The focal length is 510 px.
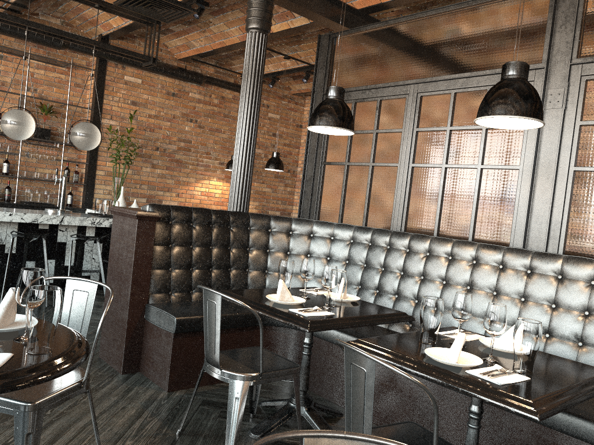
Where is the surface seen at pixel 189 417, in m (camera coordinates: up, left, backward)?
(-1.15, 0.64, -3.04)

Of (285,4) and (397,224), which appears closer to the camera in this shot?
(397,224)

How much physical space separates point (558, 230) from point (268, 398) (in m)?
2.24

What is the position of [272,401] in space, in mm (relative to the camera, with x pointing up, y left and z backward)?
(-1133, 152, -3246)

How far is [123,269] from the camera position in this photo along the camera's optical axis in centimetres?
368

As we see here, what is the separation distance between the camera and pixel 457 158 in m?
4.06

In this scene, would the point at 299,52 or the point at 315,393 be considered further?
the point at 299,52

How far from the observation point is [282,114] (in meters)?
10.1

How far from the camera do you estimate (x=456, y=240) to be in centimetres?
355

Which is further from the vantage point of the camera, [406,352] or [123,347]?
[123,347]

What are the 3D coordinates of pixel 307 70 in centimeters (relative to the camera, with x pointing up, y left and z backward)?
(238, -16, -803)

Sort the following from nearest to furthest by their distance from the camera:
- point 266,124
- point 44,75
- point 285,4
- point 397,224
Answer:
1. point 397,224
2. point 285,4
3. point 44,75
4. point 266,124

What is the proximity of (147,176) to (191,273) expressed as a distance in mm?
4915

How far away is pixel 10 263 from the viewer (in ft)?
18.5

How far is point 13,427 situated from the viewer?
2.67 m

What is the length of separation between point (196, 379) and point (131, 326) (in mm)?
593

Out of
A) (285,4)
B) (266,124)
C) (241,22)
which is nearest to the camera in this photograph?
(285,4)

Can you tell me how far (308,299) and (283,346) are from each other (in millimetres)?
892

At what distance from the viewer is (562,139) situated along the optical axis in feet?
11.3

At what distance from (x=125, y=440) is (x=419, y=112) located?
329 centimetres

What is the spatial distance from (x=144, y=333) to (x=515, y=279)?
2524 mm

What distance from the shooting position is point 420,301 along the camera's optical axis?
3.61m

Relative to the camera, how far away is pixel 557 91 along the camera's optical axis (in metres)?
3.51
